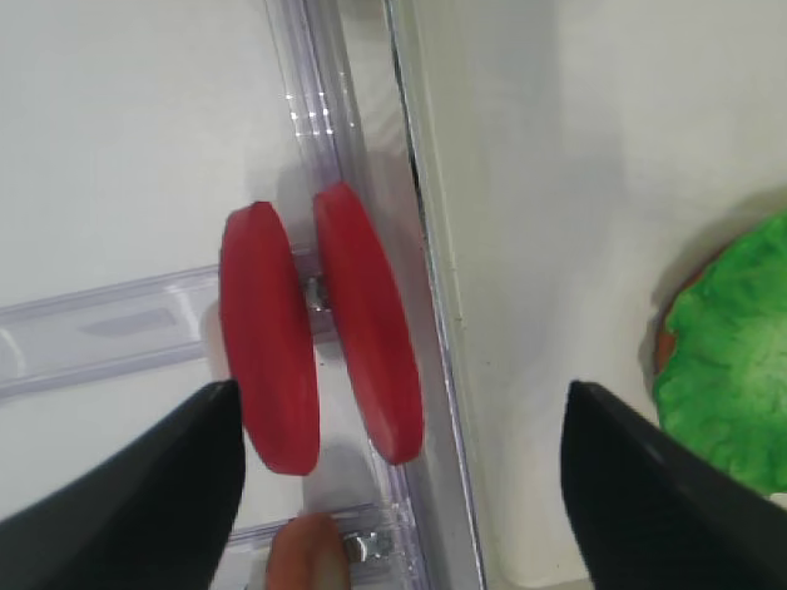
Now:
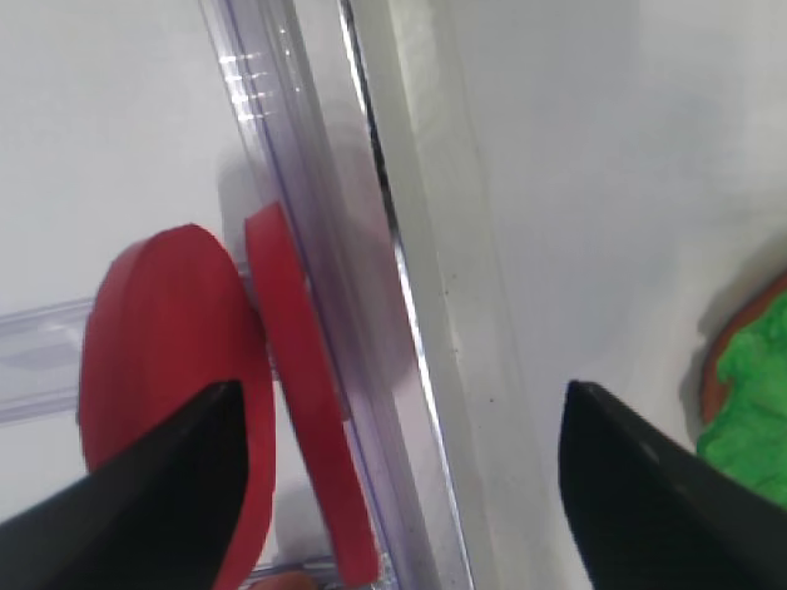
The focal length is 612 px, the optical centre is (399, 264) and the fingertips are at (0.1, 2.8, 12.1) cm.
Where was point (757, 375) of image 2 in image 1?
[696, 327]
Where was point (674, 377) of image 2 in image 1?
[633, 344]
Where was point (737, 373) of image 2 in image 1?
[681, 327]
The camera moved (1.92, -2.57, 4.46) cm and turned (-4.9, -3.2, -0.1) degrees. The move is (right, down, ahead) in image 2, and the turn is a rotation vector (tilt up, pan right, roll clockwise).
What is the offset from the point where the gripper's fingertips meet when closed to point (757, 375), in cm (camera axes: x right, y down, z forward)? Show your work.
Match in image 1: (696, 327)
Lens distortion: small
Corrected for the turn = (696, 327) rotated by (4.9, 3.2, 0.1) degrees = (738, 276)
Disparity in y = 276 - 375 = -99 px
Pixels from centre = 276 - 264 = 12 px
Depth = (focal length · move down - pixels from centre · move ahead) / disparity = (612 · (-2.57) - 12 · 4.46) / (-99) = (-1572.84 - 53.52) / (-99) = -1626.36 / (-99) = 16.4 cm
Right of the camera = (x - centre x) · depth / focal length = (757 - 399) · 16.4 / 612 = 9.6 cm
Down from the camera = (y - centre y) · depth / focal length = (375 - 264) · 16.4 / 612 = 3.0 cm
Offset = (right, down, depth) - fingertips = (9.6, 3.0, 16.4) - (0.1, 2.8, 12.1) = (9.5, 0.2, 4.3) cm
Would closing now pinch that exact spot? no
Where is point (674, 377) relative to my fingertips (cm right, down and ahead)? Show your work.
Match in image 1: (633, 344)
Lens distortion: small
Corrected for the turn = (633, 344) rotated by (4.9, 3.2, 0.1) degrees = (671, 293)
Disparity in y = 293 - 377 = -84 px
Pixels from centre = 293 - 264 = 29 px
Depth = (focal length · move down - pixels from centre · move ahead) / disparity = (612 · (-2.57) - 29 · 4.46) / (-84) = (-1572.84 - 129.34) / (-84) = -1702.18 / (-84) = 20.3 cm
Right of the camera = (x - centre x) · depth / focal length = (674 - 399) · 20.3 / 612 = 9.1 cm
Down from the camera = (y - centre y) · depth / focal length = (377 - 264) · 20.3 / 612 = 3.7 cm
Offset = (right, down, depth) - fingertips = (9.1, 3.7, 20.3) - (0.1, 2.8, 12.1) = (9.0, 0.9, 8.2) cm
Would closing now pinch that exact spot? no
